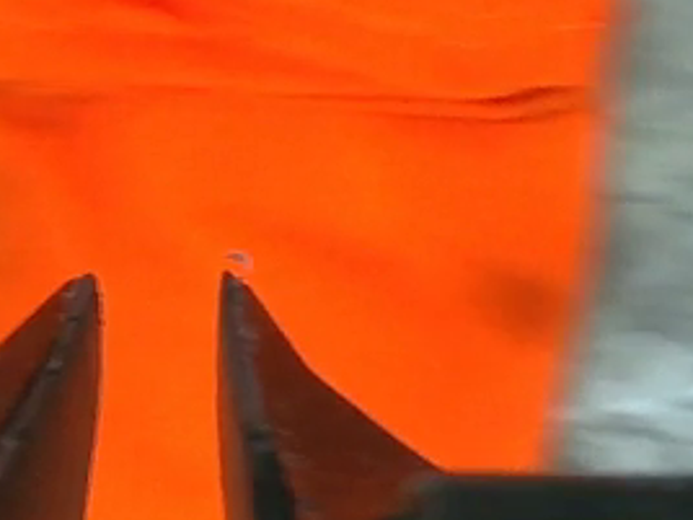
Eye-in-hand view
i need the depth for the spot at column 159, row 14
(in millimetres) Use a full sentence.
The camera sees the spot at column 159, row 14 at a depth of 205mm.
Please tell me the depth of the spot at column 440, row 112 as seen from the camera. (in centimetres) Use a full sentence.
The depth of the spot at column 440, row 112 is 20.2cm.
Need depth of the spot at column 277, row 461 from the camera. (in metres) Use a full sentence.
The spot at column 277, row 461 lies at roughly 0.084m from the camera.
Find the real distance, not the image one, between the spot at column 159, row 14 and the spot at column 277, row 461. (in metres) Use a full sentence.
Measured point to point, the spot at column 159, row 14 and the spot at column 277, row 461 are 0.142m apart.
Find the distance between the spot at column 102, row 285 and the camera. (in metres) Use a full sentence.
The distance from the camera to the spot at column 102, row 285 is 0.225m.
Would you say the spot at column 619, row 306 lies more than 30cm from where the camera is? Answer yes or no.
No.
